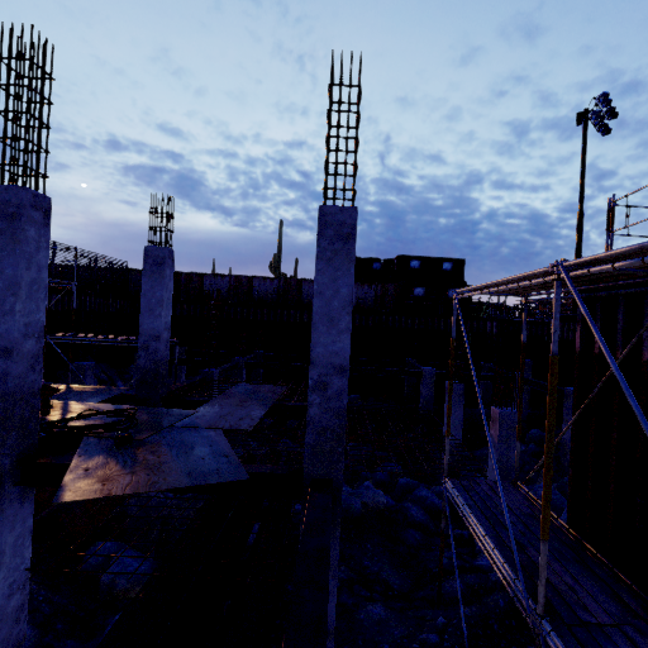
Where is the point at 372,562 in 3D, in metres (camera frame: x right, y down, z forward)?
(1.28, 6.09, 10.36)

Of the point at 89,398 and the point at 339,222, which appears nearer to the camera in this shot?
the point at 339,222

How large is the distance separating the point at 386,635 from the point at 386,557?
11.0 ft

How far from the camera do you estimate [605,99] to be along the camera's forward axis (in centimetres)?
1978

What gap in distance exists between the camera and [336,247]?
6.15m

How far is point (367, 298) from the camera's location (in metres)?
33.1

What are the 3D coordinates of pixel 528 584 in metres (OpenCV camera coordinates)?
(2.62, 3.31, 5.04)

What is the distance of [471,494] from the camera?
7690mm

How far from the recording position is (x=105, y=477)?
19.4ft

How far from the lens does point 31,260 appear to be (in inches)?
259

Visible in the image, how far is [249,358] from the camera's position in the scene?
79.7ft

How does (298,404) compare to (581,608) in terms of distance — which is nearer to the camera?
(581,608)

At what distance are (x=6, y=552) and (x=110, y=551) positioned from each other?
5.38 m

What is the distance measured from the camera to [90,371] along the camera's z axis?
55.4ft

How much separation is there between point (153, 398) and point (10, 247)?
594cm

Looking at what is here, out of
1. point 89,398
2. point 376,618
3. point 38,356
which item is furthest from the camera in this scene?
point 89,398

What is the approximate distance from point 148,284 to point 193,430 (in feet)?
16.1

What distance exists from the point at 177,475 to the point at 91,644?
18.3ft

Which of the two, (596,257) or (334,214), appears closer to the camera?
(596,257)

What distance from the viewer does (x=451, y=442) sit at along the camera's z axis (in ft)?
52.5

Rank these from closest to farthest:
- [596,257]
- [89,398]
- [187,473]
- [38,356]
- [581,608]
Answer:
[596,257]
[581,608]
[187,473]
[38,356]
[89,398]

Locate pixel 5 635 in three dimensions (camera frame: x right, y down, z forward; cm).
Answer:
(-482, 476, 658)

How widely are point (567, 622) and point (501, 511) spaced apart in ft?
8.75
